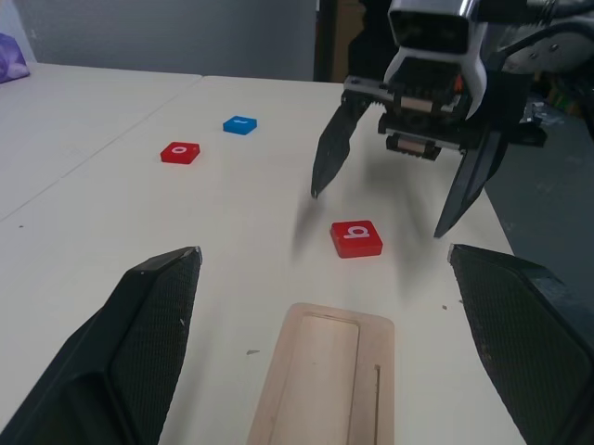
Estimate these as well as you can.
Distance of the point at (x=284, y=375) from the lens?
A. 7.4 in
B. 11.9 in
A
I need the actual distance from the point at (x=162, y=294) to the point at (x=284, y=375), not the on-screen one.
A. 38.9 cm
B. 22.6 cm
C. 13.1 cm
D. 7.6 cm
C
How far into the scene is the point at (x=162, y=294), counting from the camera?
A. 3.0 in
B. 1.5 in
A
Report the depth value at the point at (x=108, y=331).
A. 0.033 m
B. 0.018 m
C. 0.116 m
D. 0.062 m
D
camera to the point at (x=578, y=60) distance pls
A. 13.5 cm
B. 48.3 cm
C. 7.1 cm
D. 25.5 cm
D
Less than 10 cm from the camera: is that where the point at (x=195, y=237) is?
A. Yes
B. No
B
